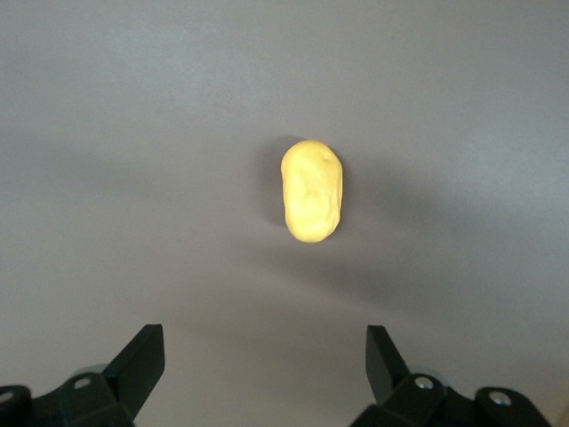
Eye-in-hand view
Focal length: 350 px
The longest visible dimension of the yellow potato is 84 millimeters.
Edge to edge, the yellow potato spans 48 millimeters.
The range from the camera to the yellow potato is 270 millimeters.
